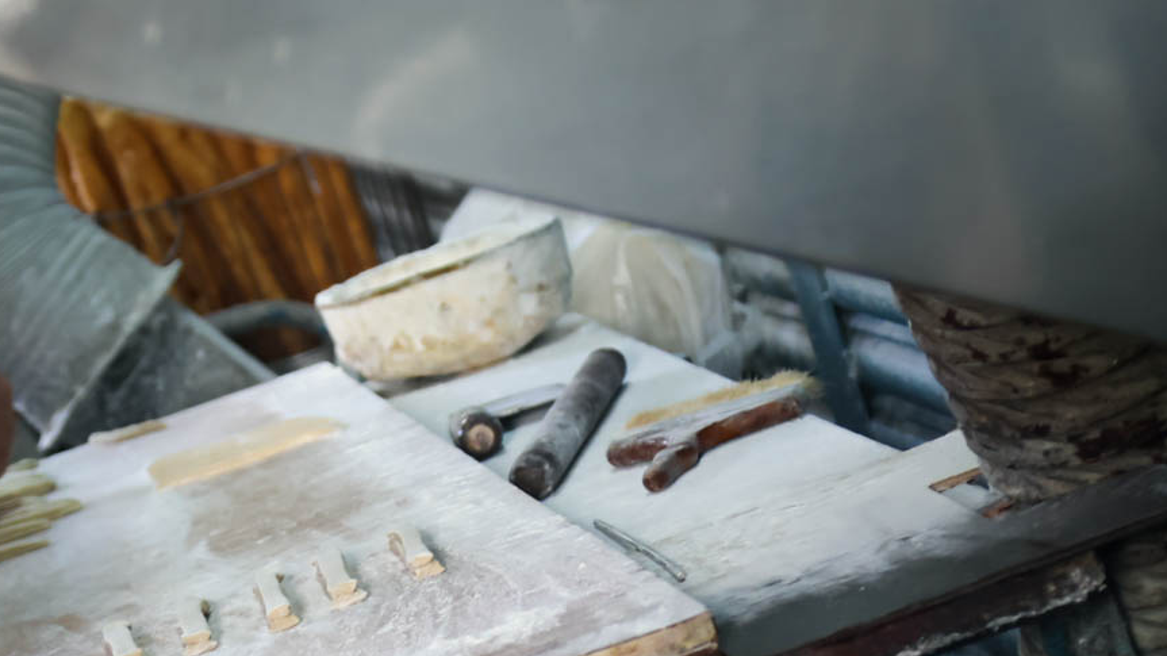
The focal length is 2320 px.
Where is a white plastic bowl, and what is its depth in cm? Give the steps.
Position in the image: (450, 302)
Edges: (334, 341), (568, 264)
Apparent size = √((568 − 334)² + (341 − 264)²) = 246 px
Real size ≈ 23.7 cm
Depth = focal length × real size / apparent size = 2320 × 23.7 / 246 = 223.5 cm
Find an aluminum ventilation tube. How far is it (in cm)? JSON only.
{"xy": [2, 236], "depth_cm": 263.9}
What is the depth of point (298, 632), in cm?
166.5
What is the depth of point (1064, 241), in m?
1.165
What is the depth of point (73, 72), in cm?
123.9
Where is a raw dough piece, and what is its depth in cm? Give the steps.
Position in the image: (240, 451)
Edges: (150, 476), (340, 421)
Apparent size = √((340 − 150)² + (476 − 421)²) = 198 px
Real size ≈ 17.8 cm
Depth = focal length × real size / apparent size = 2320 × 17.8 / 198 = 208.6 cm
